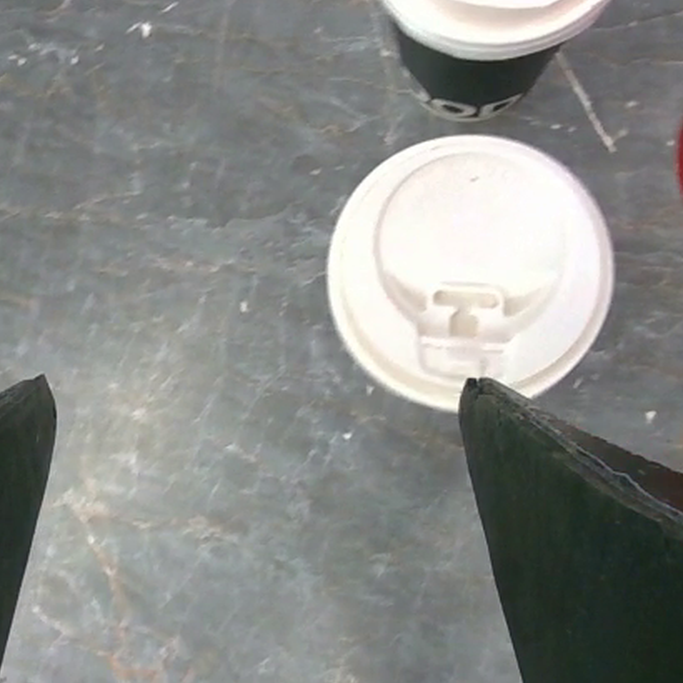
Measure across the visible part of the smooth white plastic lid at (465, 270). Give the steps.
Actual size ≈ 8.7 cm
Opposite edges: (330, 296), (610, 244)
Size in the image = √((610 - 330)² + (296 - 244)²) = 285 px
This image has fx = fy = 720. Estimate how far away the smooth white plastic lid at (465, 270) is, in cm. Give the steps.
Distance = focal length × actual size / size in the image = 720 × 8.7 / 285 = 22.0 cm
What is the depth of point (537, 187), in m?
0.22
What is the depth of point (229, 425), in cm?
35.1
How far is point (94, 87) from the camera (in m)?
0.39
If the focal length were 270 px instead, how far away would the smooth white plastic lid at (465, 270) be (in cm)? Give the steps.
Distance = focal length × actual size / size in the image = 270 × 8.7 / 285 = 8.2 cm
